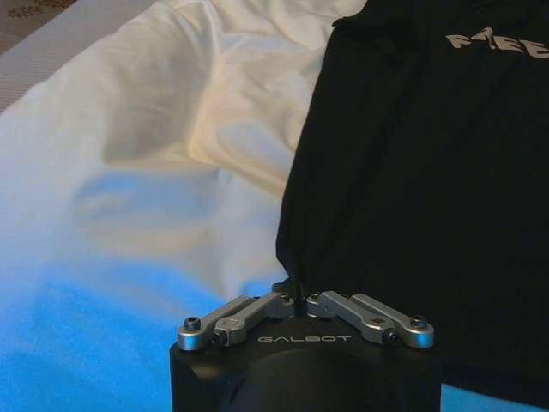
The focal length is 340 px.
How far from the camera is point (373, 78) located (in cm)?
37.8

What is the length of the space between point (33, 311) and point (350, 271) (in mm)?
217

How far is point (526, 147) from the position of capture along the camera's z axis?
1.056 feet

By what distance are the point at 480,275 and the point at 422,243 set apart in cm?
4.8

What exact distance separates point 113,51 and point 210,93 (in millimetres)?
113

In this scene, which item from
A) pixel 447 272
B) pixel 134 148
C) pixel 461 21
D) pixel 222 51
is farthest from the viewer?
pixel 461 21

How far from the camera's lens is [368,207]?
0.894 feet

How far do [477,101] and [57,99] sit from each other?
420 mm

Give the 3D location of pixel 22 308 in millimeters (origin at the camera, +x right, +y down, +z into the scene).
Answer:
(-166, 64, 219)

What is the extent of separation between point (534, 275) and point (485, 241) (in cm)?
4.2

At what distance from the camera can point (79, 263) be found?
0.753ft

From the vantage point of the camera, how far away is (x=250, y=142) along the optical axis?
316 mm

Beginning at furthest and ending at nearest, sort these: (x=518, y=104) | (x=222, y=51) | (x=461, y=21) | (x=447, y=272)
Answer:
1. (x=461, y=21)
2. (x=222, y=51)
3. (x=518, y=104)
4. (x=447, y=272)

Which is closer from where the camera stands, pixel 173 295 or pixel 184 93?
pixel 173 295

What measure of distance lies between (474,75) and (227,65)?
0.296 meters

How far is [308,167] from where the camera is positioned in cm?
29.2

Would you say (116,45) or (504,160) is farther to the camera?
(116,45)

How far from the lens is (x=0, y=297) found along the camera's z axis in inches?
8.72

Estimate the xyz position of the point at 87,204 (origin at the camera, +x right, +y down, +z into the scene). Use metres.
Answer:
(-0.140, -0.005, 0.249)

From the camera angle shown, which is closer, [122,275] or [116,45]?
[122,275]

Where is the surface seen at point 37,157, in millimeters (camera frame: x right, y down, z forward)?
(-192, -43, 270)

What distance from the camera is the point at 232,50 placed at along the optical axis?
0.442 meters

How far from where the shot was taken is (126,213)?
250 millimetres
